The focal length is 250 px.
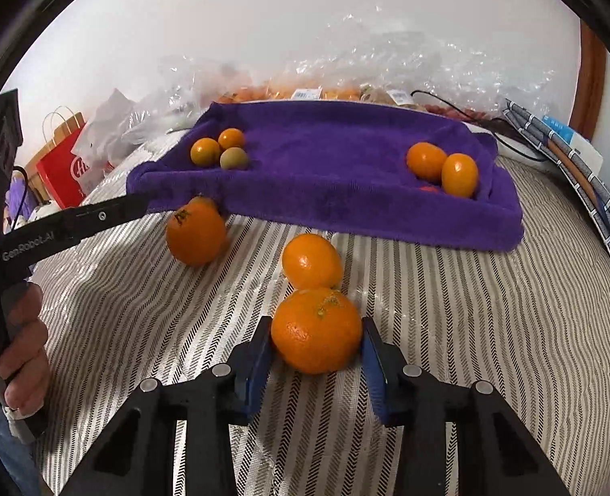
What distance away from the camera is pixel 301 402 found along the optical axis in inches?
3.87

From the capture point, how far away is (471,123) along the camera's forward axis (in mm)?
285

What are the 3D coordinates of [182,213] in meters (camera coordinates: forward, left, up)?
(0.144, 0.079, 0.023)

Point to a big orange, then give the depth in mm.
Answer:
(316, 335), 94 mm

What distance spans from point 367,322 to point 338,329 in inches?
0.78

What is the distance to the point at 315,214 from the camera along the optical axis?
0.558ft

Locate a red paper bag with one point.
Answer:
(60,168)

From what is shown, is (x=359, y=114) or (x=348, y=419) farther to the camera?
(x=359, y=114)

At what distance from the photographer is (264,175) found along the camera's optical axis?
0.540 feet

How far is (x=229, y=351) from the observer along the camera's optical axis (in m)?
0.118

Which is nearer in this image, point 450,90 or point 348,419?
point 348,419

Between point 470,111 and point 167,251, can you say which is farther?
point 470,111

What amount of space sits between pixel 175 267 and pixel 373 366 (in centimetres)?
14.8

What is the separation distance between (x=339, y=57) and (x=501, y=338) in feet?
1.594

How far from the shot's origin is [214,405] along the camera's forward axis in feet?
0.192

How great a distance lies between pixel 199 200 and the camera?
6.98 inches

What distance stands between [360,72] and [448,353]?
44.9cm

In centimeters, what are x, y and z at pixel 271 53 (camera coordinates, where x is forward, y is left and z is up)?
(38.7, 7.3, 39.5)

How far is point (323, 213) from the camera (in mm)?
168
